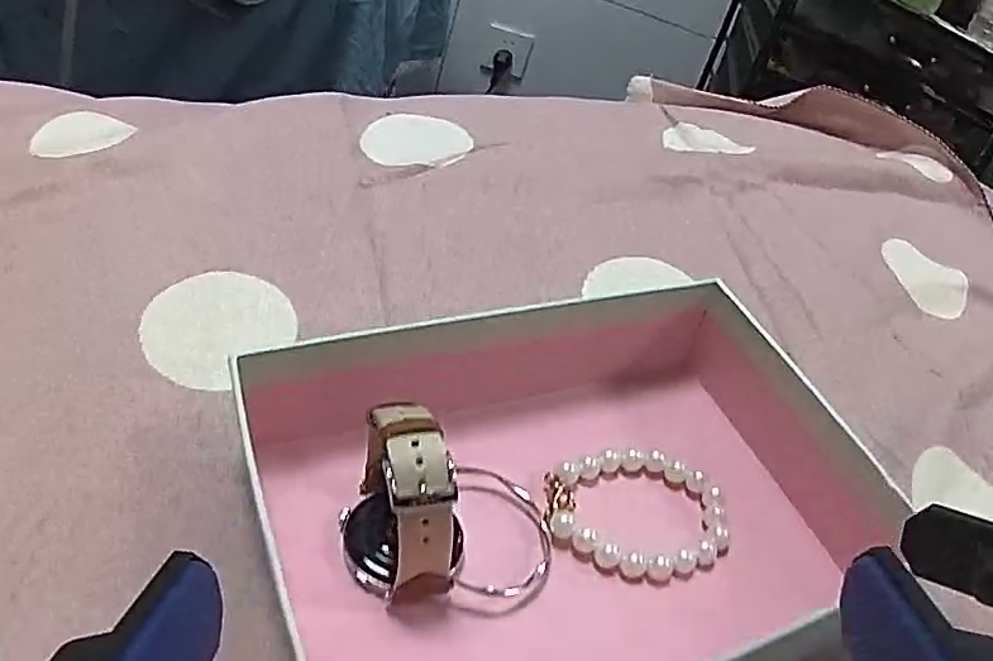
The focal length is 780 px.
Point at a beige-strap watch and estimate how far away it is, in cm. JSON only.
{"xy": [411, 465], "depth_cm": 21.1}
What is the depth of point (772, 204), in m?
0.47
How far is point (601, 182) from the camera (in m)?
0.45
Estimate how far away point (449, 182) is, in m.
0.42
